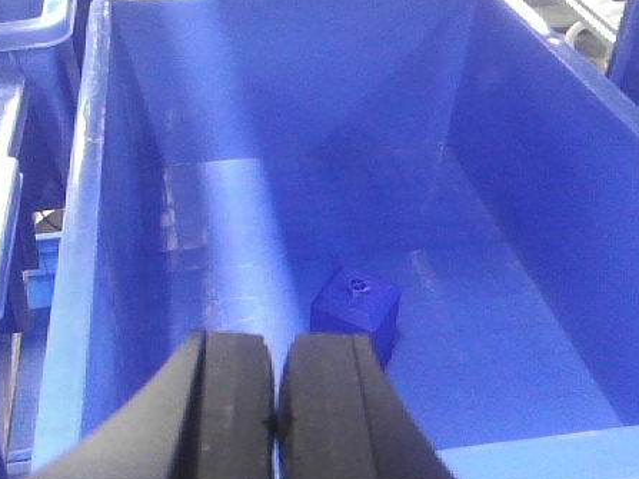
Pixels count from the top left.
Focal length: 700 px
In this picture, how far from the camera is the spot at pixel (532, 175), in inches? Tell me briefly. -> The depth of the spot at pixel (532, 175) is 22.0 inches.
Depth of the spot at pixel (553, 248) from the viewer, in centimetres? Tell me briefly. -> The distance between the lens and the spot at pixel (553, 248) is 53.7 centimetres.
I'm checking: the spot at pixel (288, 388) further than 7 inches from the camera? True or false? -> False
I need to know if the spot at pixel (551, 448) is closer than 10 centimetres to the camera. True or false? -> False
